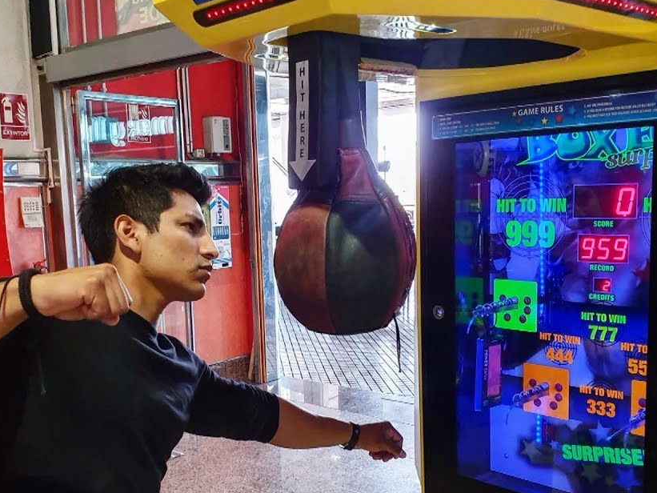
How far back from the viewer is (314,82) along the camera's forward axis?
125 centimetres

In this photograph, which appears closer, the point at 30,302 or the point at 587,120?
the point at 30,302

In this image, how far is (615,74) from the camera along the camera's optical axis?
1.59 m

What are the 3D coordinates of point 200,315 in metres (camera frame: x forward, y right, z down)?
(5.18, -0.97, 0.52)

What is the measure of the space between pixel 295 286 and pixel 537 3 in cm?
64

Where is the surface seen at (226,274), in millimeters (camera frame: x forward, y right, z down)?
(5338, -793, 222)

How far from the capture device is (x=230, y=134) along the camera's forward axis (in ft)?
17.4

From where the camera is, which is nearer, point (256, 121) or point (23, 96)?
point (23, 96)

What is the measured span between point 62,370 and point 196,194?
21.7 inches

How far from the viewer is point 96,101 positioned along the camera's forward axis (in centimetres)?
453

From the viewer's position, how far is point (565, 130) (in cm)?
169

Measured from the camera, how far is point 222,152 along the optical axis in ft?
17.1

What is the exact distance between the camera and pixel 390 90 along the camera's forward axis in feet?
31.7

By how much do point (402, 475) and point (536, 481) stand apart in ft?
5.82

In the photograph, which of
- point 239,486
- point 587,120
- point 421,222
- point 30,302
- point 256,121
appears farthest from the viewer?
point 256,121

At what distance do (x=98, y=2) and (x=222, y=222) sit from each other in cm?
175

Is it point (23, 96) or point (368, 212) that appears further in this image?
point (23, 96)

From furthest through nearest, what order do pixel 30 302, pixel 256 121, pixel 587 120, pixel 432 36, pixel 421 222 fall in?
pixel 256 121 → pixel 421 222 → pixel 587 120 → pixel 432 36 → pixel 30 302

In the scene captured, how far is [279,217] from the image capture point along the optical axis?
10195 millimetres

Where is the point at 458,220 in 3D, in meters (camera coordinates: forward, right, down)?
(1.96, 0.36, -0.07)

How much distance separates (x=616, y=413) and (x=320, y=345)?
5.27 metres

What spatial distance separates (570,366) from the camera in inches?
72.7

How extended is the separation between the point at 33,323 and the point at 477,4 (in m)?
1.03
